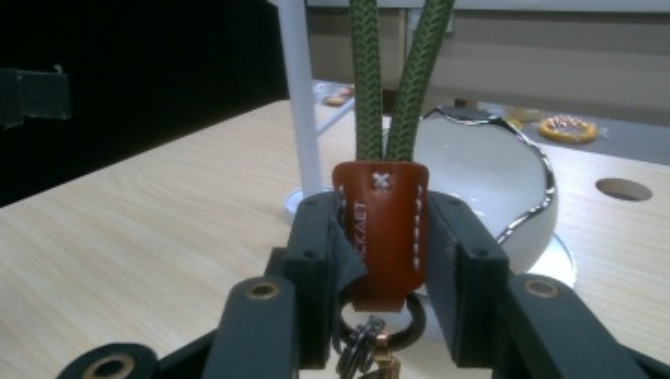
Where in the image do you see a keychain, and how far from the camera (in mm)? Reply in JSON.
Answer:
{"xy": [381, 231], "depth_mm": 80}

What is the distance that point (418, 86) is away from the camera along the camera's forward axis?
0.261 feet

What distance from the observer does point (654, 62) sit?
1221mm

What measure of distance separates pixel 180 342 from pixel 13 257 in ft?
0.676

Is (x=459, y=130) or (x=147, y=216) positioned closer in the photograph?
(x=459, y=130)

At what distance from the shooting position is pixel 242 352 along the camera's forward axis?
5.2 centimetres

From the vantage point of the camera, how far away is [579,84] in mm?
1374

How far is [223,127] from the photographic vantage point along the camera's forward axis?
596 mm

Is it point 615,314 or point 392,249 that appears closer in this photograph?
point 392,249

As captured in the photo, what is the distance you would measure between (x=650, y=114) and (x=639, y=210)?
4.054ft

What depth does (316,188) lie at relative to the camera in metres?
0.372

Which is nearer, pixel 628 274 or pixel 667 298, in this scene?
pixel 667 298

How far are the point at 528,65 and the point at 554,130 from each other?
1.845ft

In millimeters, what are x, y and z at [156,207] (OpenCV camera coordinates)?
(-181, 18, 412)

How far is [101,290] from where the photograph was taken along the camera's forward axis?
1.019 ft

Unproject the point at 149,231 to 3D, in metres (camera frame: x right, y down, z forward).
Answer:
(-0.172, 0.039, 0.376)

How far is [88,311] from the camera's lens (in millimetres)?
292

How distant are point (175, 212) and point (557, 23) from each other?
141.6 centimetres
